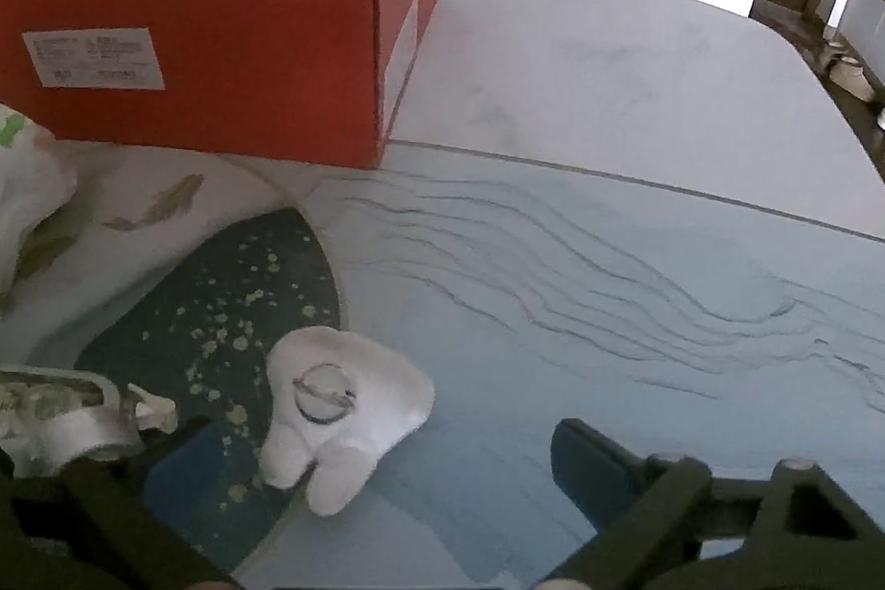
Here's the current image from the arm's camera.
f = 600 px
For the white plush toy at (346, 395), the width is 55 mm.
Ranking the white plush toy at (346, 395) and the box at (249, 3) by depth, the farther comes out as the box.
